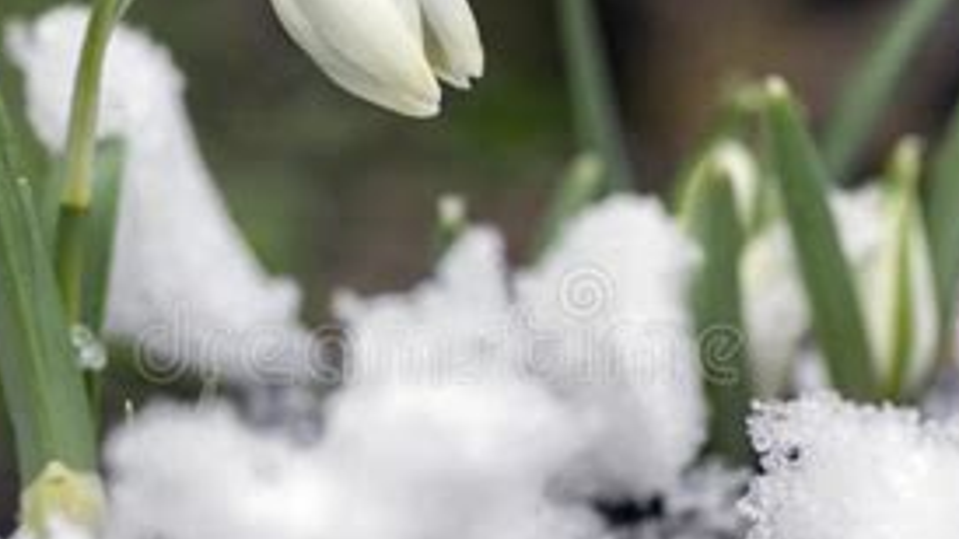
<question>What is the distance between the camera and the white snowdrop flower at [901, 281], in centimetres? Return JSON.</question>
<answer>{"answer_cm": 35.6}</answer>
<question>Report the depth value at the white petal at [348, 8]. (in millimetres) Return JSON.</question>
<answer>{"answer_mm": 300}</answer>
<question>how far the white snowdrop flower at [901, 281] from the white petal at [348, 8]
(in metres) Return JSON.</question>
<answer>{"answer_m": 0.085}</answer>
